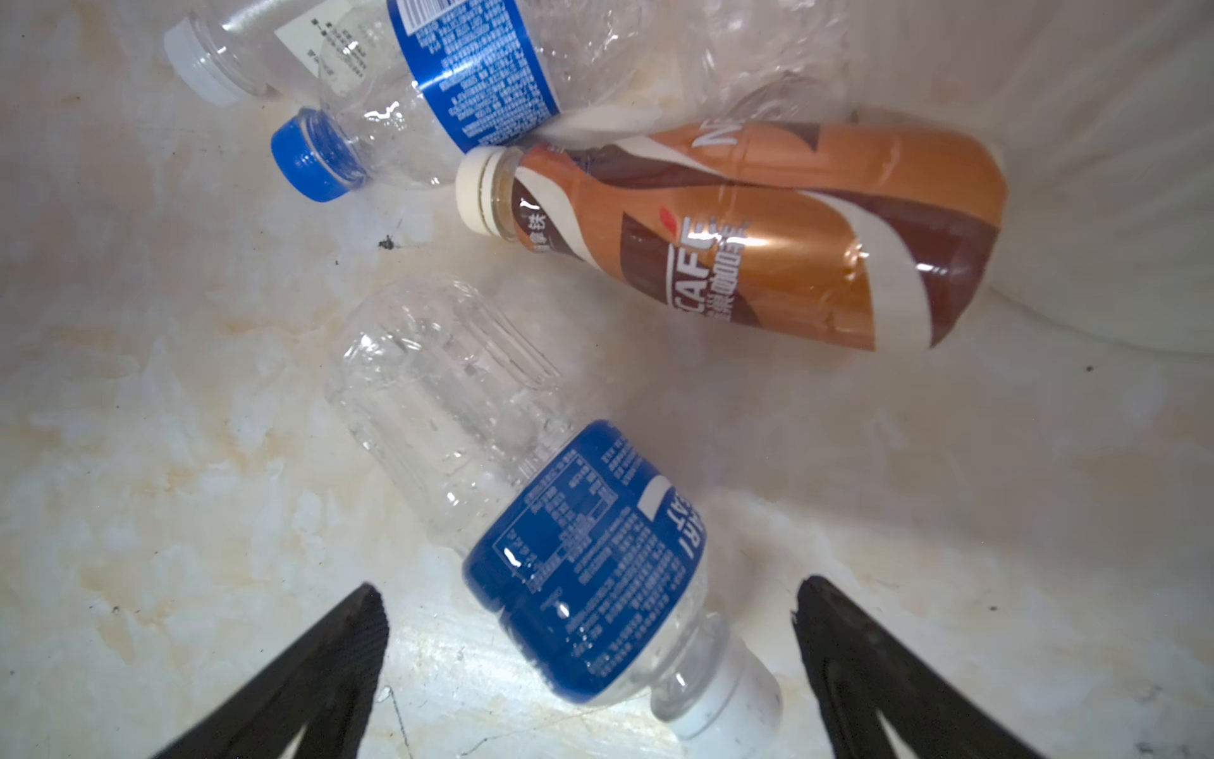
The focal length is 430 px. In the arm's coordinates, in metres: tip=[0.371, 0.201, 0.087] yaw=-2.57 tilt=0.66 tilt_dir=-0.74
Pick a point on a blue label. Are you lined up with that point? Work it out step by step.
Blue label: at (578, 558)
Where the gripper would land if it went straight down: (586, 599)
Gap right in the picture: about -0.002 m
Gap up in the picture: about 0.007 m
Picture right, in the arm's axes = (cos(yaw), sin(yaw)) = (cos(-2.57), sin(-2.57)) = (-0.841, -0.541)
Picture up, in the arm's axes = (-sin(yaw), cos(yaw)) = (0.541, -0.841)
Move = gap right * picture right + gap up * picture up = -0.002 * (-0.841, -0.541) + 0.007 * (0.541, -0.841) = (0.005, -0.005) m
Goal = tip + move = (0.371, 0.201) + (0.005, -0.005) = (0.376, 0.196) m
Length of the move = sqrt(0.005^2 + (-0.005)^2) = 0.007 m
Lined up (within 0.02 m)? 0.007 < 0.02, so yes
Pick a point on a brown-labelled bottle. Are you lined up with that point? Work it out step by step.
Brown-labelled bottle: at (754, 229)
Where the gripper would land if it went straight down: (586, 599)
Gap right in the picture: about 0.043 m
Gap up in the picture: about 0.084 m
Picture right, in the arm's axes = (cos(yaw), sin(yaw)) = (cos(-2.57), sin(-2.57)) = (-0.841, -0.541)
Picture up, in the arm's axes = (-sin(yaw), cos(yaw)) = (0.541, -0.841)
Move = gap right * picture right + gap up * picture up = 0.043 * (-0.841, -0.541) + 0.084 * (0.541, -0.841) = (0.009, -0.094) m
Goal = tip + move = (0.371, 0.201) + (0.009, -0.094) = (0.380, 0.107) m
Length of the move = sqrt(0.009^2 + (-0.094)^2) = 0.094 m
Lined up (within 0.02 m)? 0.094 >= 0.02, so no
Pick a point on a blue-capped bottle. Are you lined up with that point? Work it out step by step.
Blue-capped bottle: at (421, 110)
Where the gripper would land if it went straight down: (586, 599)
Gap right in the picture: about -0.064 m
Gap up in the picture: about 0.142 m
Picture right, in the arm's axes = (cos(yaw), sin(yaw)) = (cos(-2.57), sin(-2.57)) = (-0.841, -0.541)
Picture up, in the arm's axes = (-sin(yaw), cos(yaw)) = (0.541, -0.841)
Move = gap right * picture right + gap up * picture up = -0.064 * (-0.841, -0.541) + 0.142 * (0.541, -0.841) = (0.131, -0.085) m
Goal = tip + move = (0.371, 0.201) + (0.131, -0.085) = (0.502, 0.116) m
Length of the move = sqrt(0.131^2 + (-0.085)^2) = 0.156 m
Lined up (within 0.02 m)? 0.156 >= 0.02, so no
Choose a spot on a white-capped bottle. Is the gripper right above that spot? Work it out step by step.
White-capped bottle: at (263, 40)
Where the gripper would land if it went straight down: (586, 599)
Gap right in the picture: about -0.131 m
Gap up in the picture: about 0.177 m
Picture right, in the arm's axes = (cos(yaw), sin(yaw)) = (cos(-2.57), sin(-2.57)) = (-0.841, -0.541)
Picture up, in the arm's axes = (-sin(yaw), cos(yaw)) = (0.541, -0.841)
Move = gap right * picture right + gap up * picture up = -0.131 * (-0.841, -0.541) + 0.177 * (0.541, -0.841) = (0.206, -0.078) m
Goal = tip + move = (0.371, 0.201) + (0.206, -0.078) = (0.577, 0.123) m
Length of the move = sqrt(0.206^2 + (-0.078)^2) = 0.220 m
Lined up (within 0.02 m)? 0.220 >= 0.02, so no
